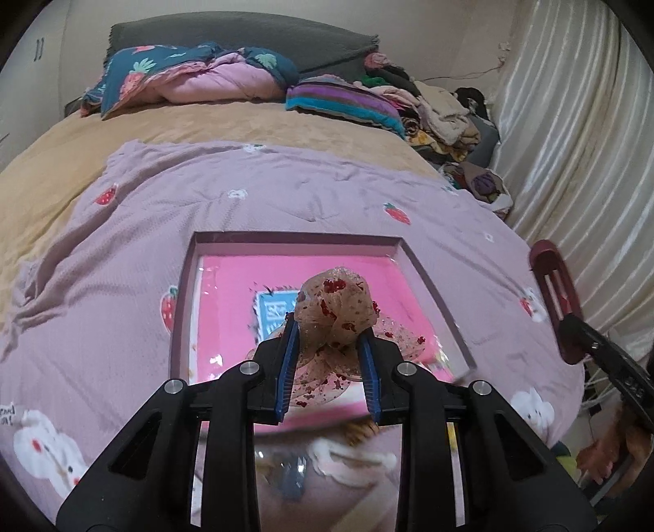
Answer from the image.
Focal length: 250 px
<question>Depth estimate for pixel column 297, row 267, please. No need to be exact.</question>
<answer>Pixel column 297, row 267 appears at a camera distance of 0.33 m.</answer>
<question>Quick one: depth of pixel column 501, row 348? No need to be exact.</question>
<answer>As far as I can tell, pixel column 501, row 348 is 0.30 m from the camera.</answer>
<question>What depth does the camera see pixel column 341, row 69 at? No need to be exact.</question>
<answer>Relative to the camera, pixel column 341, row 69 sits at a depth of 1.53 m.</answer>
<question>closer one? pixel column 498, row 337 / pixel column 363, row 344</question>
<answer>Looking at pixel column 498, row 337 and pixel column 363, row 344, what sits nearer the lens is pixel column 363, row 344.</answer>
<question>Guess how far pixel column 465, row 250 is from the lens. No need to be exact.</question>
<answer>Pixel column 465, row 250 appears at a camera distance of 0.46 m.</answer>
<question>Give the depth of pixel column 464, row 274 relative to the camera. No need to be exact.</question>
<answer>From the lens, pixel column 464, row 274 is about 0.41 m away.</answer>
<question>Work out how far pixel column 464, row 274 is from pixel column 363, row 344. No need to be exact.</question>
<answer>Pixel column 464, row 274 and pixel column 363, row 344 sit about 0.39 m from each other.</answer>
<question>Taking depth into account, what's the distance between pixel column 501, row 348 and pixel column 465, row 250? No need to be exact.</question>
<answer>The estimated distance from pixel column 465, row 250 to pixel column 501, row 348 is 0.22 m.</answer>
